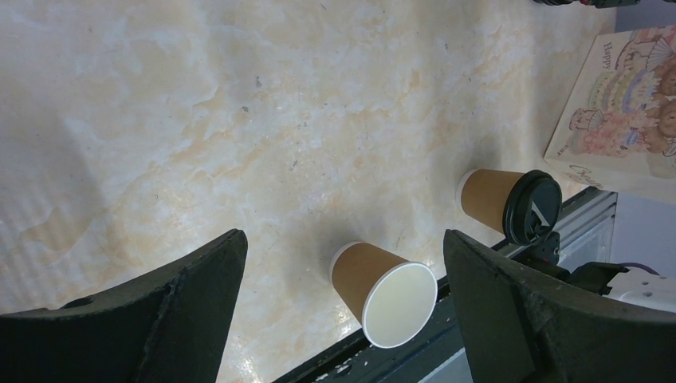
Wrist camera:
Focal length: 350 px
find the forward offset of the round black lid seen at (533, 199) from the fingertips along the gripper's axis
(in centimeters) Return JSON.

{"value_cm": 15.6}

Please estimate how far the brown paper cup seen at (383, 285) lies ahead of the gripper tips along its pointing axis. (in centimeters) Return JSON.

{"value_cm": 5.2}

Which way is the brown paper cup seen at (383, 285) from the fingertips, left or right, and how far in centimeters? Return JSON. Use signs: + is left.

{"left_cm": -3.5}

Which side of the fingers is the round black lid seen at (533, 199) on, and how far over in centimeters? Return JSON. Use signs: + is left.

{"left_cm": -20.9}

